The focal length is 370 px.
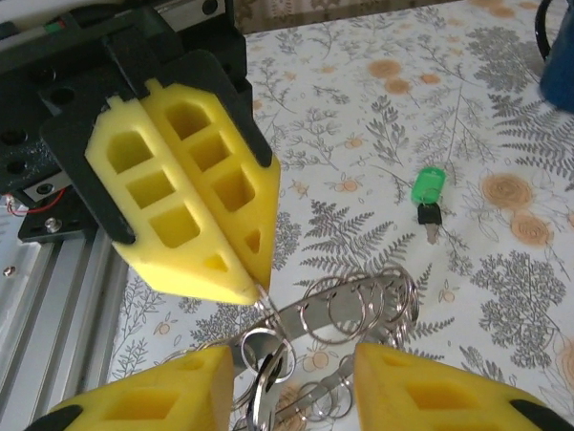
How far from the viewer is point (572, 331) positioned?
0.233m

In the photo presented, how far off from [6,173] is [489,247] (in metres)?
0.293

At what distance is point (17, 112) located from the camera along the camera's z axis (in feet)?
0.344

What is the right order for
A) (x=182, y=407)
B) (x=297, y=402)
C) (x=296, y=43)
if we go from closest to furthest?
(x=182, y=407), (x=297, y=402), (x=296, y=43)

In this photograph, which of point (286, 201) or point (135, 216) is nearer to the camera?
point (135, 216)

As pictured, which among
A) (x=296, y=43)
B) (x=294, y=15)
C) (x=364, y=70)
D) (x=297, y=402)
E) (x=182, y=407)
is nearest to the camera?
(x=182, y=407)

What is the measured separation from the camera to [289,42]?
51.2 centimetres

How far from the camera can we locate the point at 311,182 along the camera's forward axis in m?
0.343

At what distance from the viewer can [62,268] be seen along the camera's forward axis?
31.5cm

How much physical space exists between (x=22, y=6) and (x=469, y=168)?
0.326 metres

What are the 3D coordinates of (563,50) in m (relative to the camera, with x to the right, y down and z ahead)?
(0.251, -0.149, 0.334)

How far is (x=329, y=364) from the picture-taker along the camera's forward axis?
239mm

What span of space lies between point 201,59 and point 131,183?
43mm

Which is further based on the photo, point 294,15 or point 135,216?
point 294,15

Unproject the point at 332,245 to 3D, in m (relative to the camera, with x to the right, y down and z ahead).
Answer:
(0.036, 0.024, 0.296)

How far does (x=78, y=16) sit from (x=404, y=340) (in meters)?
0.238

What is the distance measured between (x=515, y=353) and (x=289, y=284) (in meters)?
0.153

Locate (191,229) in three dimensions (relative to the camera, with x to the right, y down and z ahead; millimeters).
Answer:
(-26, 4, 102)

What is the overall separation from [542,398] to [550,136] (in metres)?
0.243

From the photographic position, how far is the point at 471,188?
0.315 metres

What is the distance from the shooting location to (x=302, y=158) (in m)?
0.364

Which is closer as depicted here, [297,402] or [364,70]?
[297,402]

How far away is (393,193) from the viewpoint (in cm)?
32.3
